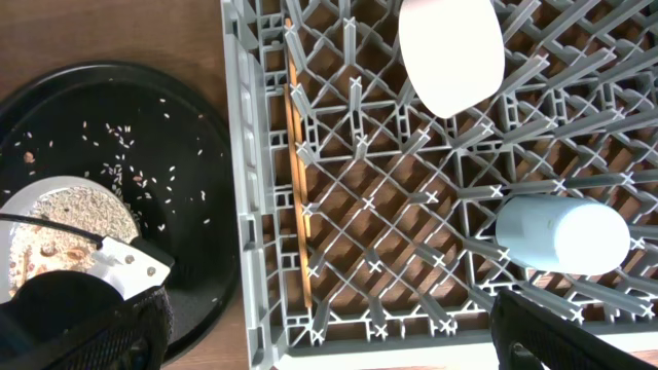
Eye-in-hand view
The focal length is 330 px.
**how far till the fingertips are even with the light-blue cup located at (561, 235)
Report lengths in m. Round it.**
0.15

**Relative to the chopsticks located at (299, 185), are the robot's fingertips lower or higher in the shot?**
lower

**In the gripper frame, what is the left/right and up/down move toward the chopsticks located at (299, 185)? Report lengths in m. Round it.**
left 0.03, down 0.08

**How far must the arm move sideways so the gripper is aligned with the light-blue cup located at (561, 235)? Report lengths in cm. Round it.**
right 19

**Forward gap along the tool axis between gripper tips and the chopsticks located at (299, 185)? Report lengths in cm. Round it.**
26

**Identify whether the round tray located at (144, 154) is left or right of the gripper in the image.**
left

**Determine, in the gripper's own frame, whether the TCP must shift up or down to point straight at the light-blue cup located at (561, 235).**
down

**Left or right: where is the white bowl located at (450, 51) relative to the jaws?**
right

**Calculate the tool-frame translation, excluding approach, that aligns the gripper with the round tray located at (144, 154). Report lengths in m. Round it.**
left 0.22, down 0.06

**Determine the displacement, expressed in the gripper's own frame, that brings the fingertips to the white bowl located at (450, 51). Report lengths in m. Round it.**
right 0.10, up 0.06, forward 0.22

